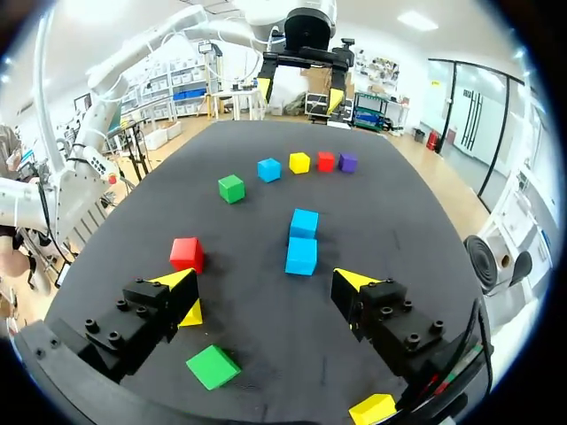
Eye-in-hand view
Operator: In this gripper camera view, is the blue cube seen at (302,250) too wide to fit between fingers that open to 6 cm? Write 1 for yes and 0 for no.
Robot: 0
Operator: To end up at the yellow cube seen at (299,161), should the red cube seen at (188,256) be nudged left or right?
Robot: right
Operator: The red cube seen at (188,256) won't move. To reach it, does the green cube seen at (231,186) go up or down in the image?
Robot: down
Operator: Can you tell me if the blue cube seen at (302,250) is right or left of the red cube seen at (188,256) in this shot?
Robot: right
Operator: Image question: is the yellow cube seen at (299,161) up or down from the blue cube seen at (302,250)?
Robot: up
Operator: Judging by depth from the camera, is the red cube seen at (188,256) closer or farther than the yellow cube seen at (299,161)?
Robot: closer
